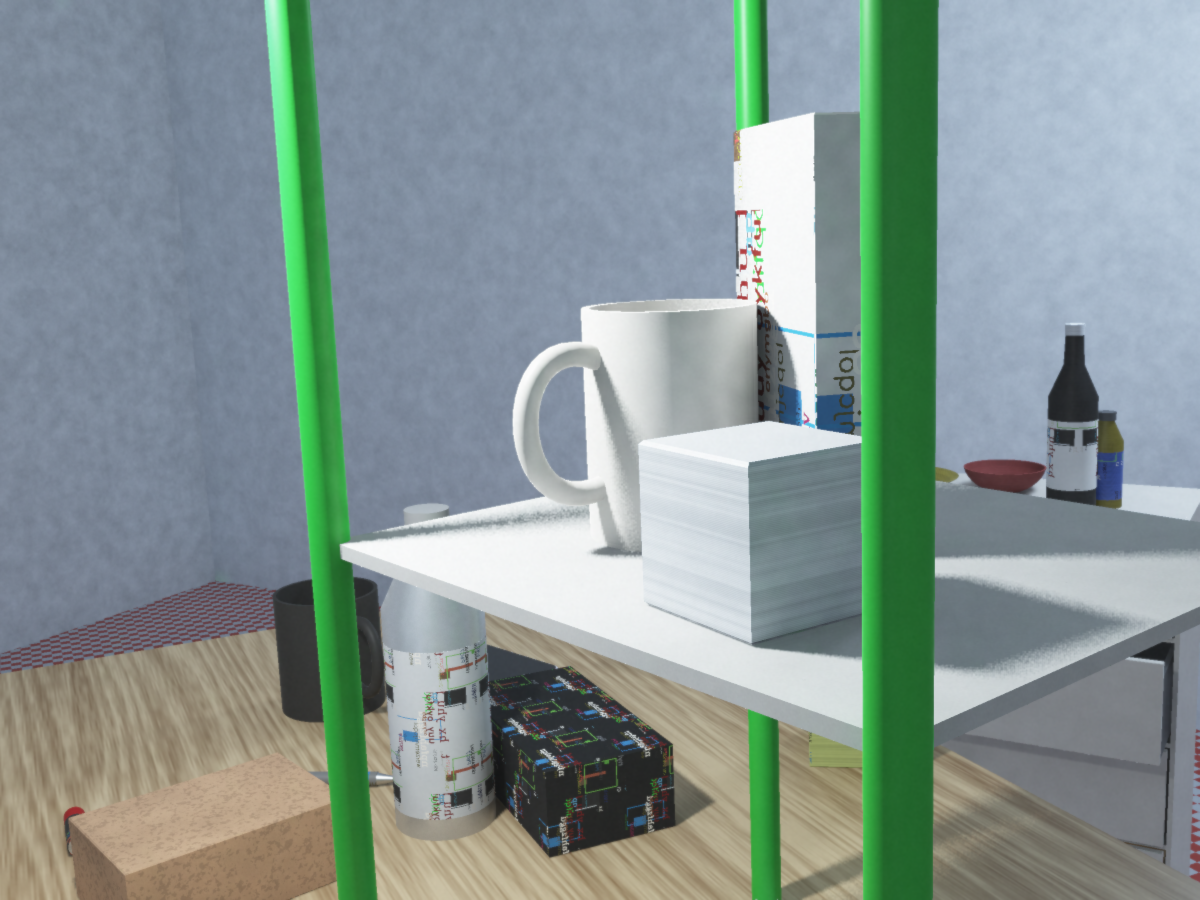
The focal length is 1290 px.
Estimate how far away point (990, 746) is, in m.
2.131
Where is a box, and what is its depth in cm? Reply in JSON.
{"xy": [577, 762], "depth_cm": 83.2}
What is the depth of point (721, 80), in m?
3.673
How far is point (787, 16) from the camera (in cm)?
354.4
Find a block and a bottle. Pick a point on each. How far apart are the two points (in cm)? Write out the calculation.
Block: at (753, 528), depth ≈ 39.2 cm
Bottle: at (437, 708), depth ≈ 84.5 cm
Gap across the image ≈ 21.1 cm
Depth gap = 84.5 - 39.2 = 45.3 cm
Straight-line distance = sqrt(gap across the image^2 + depth gap^2) = sqrt(21.1^2 + 45.3^2) = 50.0 cm
